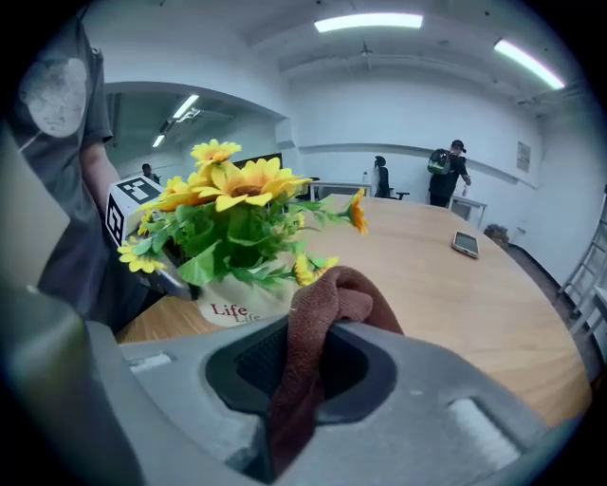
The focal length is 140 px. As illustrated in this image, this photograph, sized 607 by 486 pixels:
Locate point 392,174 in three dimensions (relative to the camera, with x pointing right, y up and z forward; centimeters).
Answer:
(166.9, 133.2, 236.6)

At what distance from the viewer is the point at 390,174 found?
2383 mm

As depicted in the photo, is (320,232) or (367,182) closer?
(320,232)

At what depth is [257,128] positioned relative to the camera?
9.400 ft

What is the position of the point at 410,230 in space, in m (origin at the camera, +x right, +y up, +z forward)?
(0.374, 0.046, 0.446)

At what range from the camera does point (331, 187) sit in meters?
3.063

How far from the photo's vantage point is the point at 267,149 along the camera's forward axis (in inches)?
120.70

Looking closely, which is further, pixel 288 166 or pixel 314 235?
pixel 288 166

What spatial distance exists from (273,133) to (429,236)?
3.693 m

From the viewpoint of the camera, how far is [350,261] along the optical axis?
0.298 metres

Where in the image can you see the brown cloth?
(318, 323)

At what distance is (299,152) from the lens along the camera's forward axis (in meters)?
2.948

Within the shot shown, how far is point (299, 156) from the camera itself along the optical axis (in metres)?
2.988

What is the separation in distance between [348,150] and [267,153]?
191.4 centimetres

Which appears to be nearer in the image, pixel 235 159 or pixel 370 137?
pixel 370 137

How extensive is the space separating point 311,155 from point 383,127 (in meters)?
1.583

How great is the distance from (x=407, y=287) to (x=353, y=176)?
303.0 centimetres

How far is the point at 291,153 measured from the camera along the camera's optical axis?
2.924 meters
